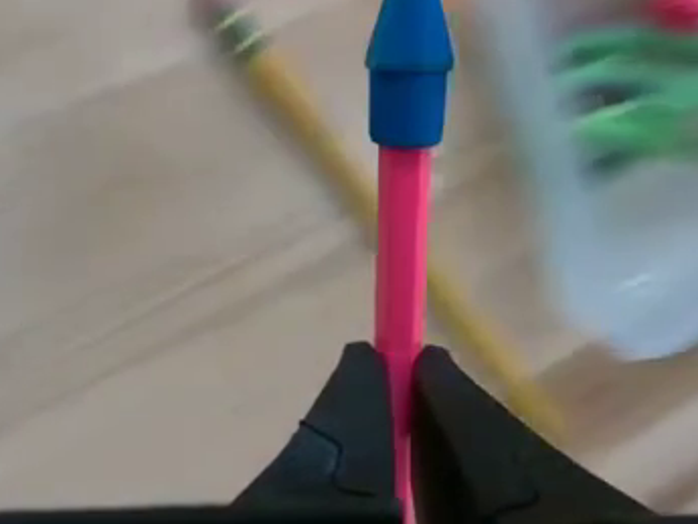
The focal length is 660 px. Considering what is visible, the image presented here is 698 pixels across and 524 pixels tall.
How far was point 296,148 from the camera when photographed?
0.604 ft

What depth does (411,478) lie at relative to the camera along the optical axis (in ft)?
0.298

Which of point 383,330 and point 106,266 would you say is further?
point 106,266

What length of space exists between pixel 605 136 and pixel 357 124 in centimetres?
7.4

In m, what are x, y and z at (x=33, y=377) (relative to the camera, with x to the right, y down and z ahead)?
(-0.082, 0.030, 0.169)

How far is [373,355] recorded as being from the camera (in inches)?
3.89

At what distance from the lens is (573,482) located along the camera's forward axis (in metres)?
0.063

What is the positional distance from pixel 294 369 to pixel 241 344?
1.8 cm

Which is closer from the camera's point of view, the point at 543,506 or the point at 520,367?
the point at 543,506

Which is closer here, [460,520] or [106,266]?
[460,520]

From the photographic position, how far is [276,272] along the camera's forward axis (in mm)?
187

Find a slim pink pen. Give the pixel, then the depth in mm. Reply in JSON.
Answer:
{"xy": [401, 233], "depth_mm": 89}

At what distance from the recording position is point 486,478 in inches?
2.54

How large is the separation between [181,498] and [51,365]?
5.3cm

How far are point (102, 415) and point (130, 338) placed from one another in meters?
0.022

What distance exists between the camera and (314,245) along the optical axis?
0.190 meters

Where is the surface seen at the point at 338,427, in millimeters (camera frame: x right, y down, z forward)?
(-1, 19, 75)

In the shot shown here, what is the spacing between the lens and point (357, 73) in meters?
0.187
